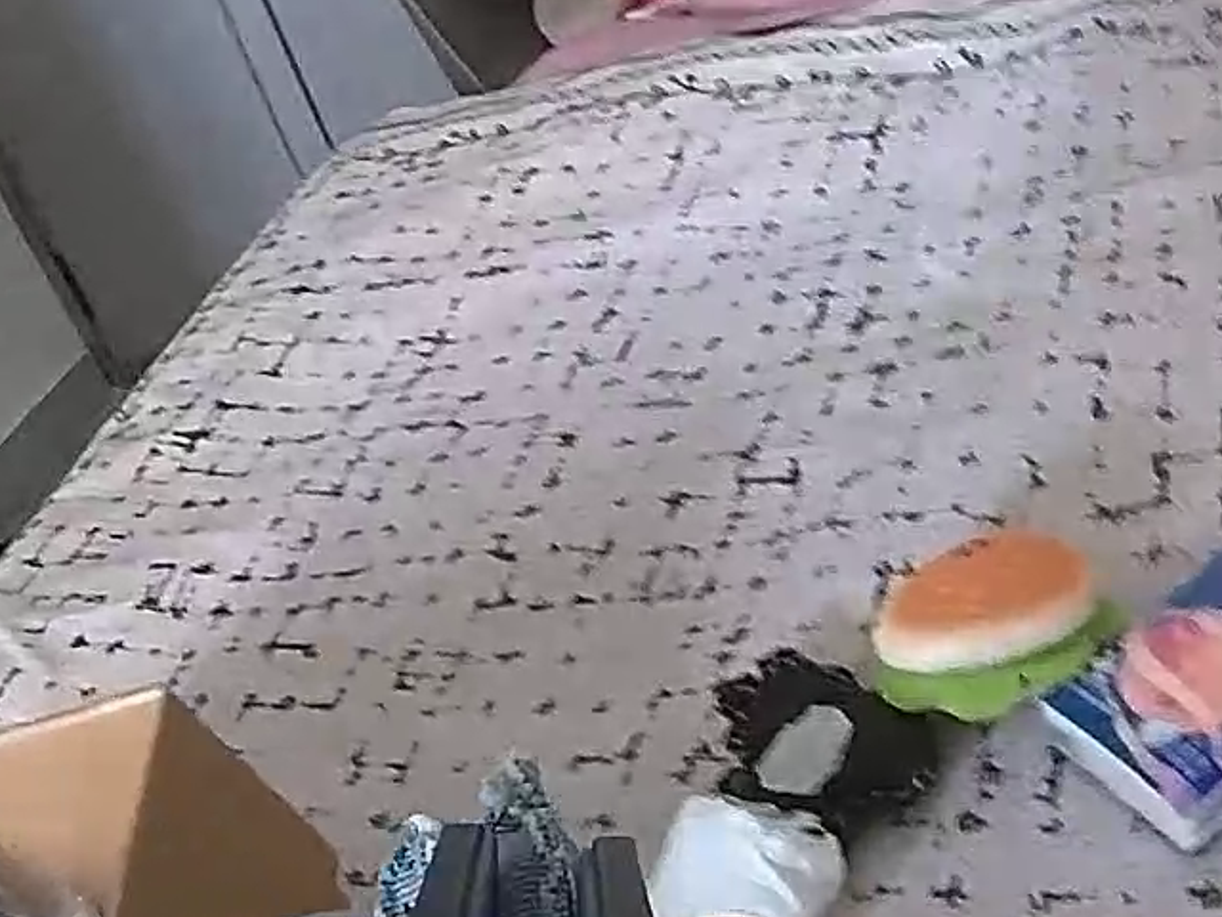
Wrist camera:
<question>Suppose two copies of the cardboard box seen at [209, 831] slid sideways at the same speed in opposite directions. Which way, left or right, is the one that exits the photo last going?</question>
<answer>right</answer>
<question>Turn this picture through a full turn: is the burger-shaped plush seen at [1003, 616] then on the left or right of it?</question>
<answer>right</answer>
